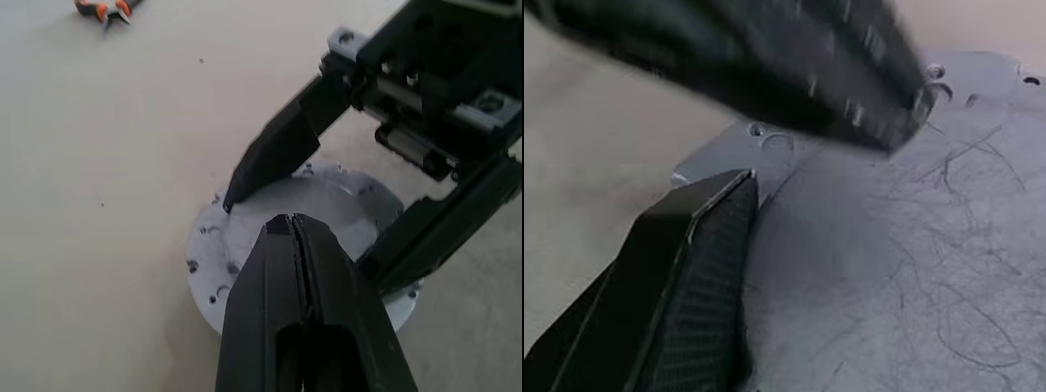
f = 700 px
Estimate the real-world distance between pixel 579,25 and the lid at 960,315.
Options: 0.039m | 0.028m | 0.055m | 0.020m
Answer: 0.055m
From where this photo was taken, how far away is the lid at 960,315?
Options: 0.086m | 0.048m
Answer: 0.086m
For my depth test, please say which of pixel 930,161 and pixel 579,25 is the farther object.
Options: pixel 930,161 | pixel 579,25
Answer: pixel 930,161
